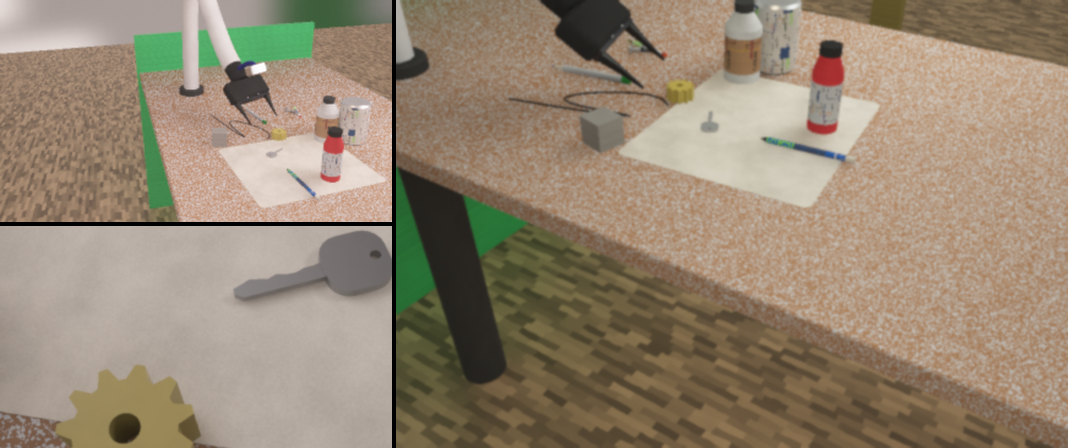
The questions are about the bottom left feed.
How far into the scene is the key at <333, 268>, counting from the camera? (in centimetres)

It's roughly 19.9 centimetres from the lens.

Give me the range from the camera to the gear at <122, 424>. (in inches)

Looks like 6.7 inches.

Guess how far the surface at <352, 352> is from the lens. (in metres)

0.187 metres, roughly.

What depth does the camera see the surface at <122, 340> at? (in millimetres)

Depth: 199 millimetres.

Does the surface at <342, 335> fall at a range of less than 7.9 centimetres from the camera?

No.

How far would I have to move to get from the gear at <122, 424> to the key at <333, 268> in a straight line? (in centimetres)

~9.3 centimetres

